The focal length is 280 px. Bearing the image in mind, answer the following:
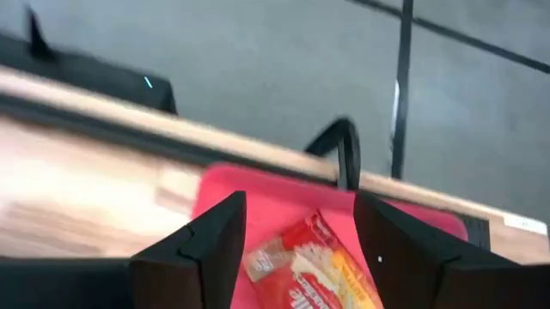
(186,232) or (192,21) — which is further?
(192,21)

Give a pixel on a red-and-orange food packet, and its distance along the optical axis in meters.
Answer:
(311, 274), 0.270 meters

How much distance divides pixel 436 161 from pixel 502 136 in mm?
492

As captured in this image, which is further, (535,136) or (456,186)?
(535,136)

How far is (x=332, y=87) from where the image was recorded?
136.7 centimetres

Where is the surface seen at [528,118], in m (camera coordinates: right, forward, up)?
(1.466, 1.604, 0.219)

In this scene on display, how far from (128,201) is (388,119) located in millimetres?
1331

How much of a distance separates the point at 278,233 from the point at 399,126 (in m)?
1.268

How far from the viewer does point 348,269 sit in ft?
0.909

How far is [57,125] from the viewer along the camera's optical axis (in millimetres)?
271

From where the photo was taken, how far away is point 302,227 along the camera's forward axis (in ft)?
0.965

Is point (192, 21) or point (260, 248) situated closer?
point (260, 248)

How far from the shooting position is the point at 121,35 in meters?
1.201

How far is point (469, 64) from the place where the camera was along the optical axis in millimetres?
1642

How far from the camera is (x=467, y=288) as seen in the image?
0.170 feet

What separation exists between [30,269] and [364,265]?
0.306 m

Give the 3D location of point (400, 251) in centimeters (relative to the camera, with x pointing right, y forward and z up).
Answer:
(3.3, 7.4, -2.5)

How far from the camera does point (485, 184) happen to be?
138.2 cm
